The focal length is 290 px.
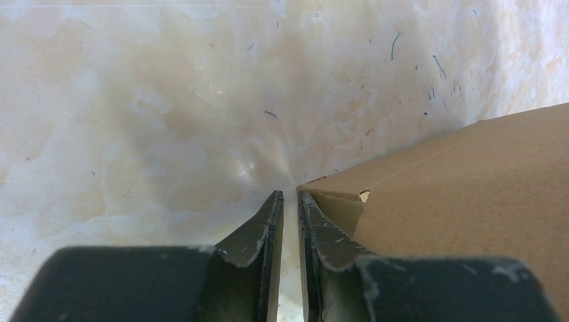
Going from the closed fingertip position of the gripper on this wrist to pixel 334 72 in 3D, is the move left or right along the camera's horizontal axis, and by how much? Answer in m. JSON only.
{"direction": "right", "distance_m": 0.026}

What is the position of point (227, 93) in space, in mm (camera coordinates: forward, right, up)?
(133, -28, 31)

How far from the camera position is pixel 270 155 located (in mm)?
149

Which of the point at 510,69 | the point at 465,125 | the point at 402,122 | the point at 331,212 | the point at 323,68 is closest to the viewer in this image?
the point at 331,212

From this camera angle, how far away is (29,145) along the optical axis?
0.321 ft

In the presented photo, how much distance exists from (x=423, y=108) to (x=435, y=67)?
0.033 m

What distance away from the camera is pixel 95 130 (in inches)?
4.22

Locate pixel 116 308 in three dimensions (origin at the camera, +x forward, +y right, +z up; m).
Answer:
(0.030, -0.018, -0.015)

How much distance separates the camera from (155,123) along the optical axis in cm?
11.8

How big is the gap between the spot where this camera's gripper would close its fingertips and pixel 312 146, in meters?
0.033

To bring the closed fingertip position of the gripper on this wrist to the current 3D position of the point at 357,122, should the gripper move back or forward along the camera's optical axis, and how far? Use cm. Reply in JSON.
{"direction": "forward", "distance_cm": 3.0}

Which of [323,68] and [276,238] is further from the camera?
[323,68]

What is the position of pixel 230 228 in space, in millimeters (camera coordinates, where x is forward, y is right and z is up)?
(141, -29, -33)

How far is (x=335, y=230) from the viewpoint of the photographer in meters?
0.094

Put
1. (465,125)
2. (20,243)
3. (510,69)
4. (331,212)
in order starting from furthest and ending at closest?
(510,69) → (465,125) → (331,212) → (20,243)

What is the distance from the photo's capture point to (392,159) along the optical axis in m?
0.180

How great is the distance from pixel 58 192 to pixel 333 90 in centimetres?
13.6

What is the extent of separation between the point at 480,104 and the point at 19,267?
32.3cm

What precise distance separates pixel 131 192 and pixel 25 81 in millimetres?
51

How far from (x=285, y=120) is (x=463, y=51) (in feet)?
0.590

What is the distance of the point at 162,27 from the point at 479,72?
25.8cm

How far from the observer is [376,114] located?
0.616 ft

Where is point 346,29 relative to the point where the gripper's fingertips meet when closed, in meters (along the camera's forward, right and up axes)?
(0.017, 0.033, 0.095)

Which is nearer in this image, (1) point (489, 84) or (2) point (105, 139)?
(2) point (105, 139)

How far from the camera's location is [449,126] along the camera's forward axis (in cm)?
23.6

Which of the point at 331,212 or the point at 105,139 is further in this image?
the point at 331,212

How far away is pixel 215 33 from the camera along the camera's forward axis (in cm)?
12.7
